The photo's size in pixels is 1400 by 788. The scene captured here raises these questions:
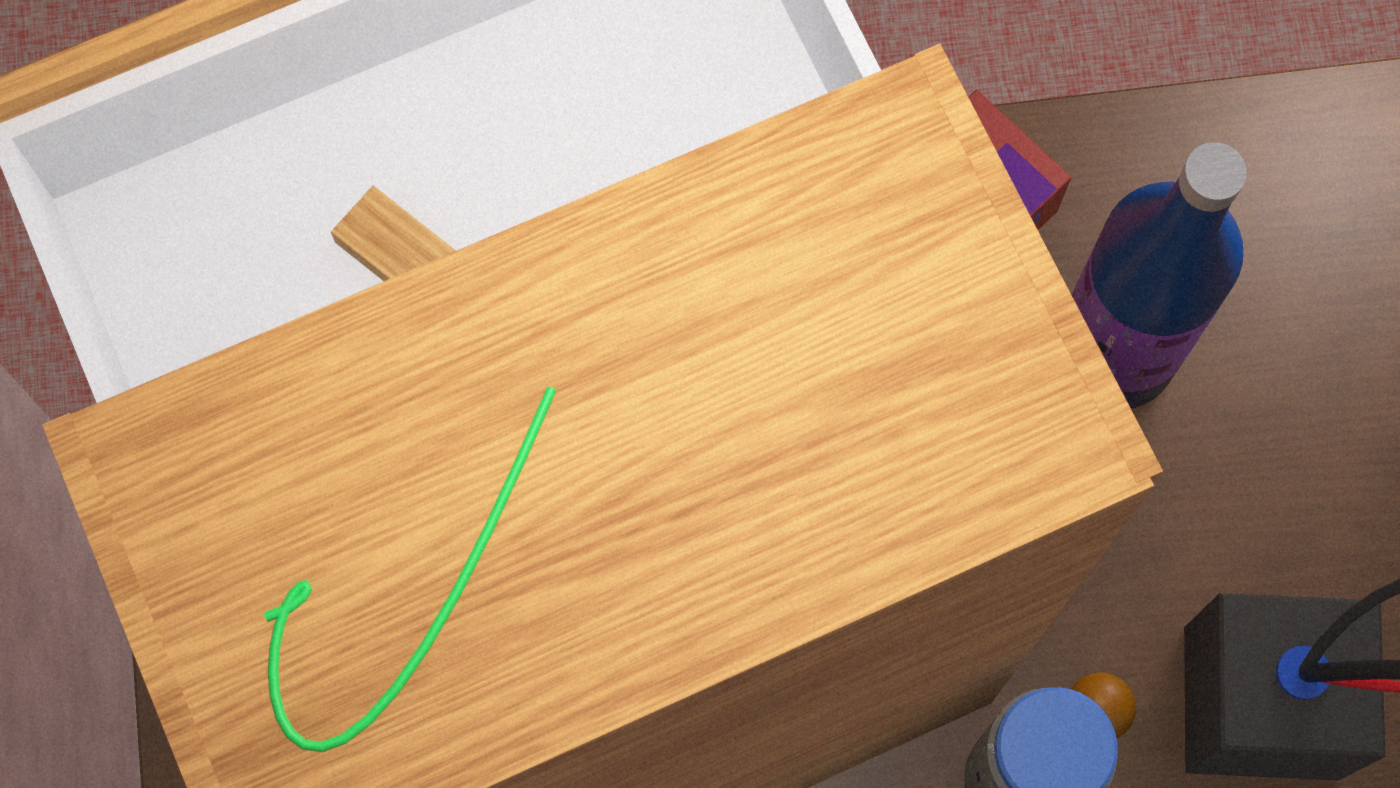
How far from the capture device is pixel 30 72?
3.321ft

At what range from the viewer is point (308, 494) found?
95.1 centimetres

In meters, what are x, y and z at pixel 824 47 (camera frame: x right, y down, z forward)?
(0.053, -0.148, 1.075)

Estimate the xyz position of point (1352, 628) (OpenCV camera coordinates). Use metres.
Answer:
(0.355, 0.128, 1.371)

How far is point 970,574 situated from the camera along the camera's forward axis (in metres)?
0.959

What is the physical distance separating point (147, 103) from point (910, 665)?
0.415 m

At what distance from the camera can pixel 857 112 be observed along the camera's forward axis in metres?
0.995

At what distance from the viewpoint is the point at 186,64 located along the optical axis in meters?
1.031

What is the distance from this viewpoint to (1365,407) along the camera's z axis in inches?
59.61

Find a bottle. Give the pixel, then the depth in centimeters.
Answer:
(1163, 271), 131.0 centimeters

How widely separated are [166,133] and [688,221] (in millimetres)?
248

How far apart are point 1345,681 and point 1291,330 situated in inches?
10.80

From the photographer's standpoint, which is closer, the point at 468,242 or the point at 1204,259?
the point at 468,242

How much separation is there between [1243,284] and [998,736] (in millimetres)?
371

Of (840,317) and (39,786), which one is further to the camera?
(39,786)

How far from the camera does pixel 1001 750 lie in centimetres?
131.6

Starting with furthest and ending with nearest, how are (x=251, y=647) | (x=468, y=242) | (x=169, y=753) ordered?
(x=169, y=753) > (x=468, y=242) > (x=251, y=647)

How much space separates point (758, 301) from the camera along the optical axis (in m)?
0.973
